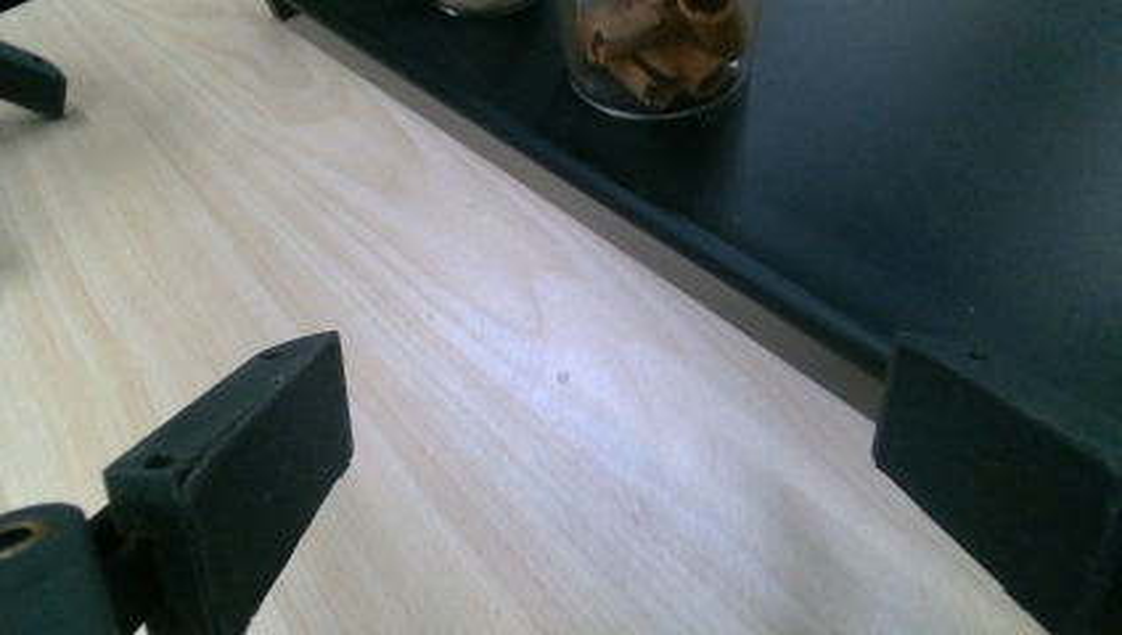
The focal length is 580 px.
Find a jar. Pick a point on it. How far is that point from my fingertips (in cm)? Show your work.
Where the fingertips would meet: at (605, 350), depth ≈ 11.2 cm
Jar: at (657, 51), depth ≈ 17.5 cm
Forward = object depth − fingertip depth = 17.5 − 11.2 = 6.3 cm
Right of the fingertips ≈ 2.1 cm
Down from the fingertips ≈ -8.7 cm
Distance = √(forward² + right² + down²) = √(6.3² + 2.1² + (-8.7)²) = 10.9 cm
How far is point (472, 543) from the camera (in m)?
0.129
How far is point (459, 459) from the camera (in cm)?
14.1
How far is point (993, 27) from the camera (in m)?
0.192
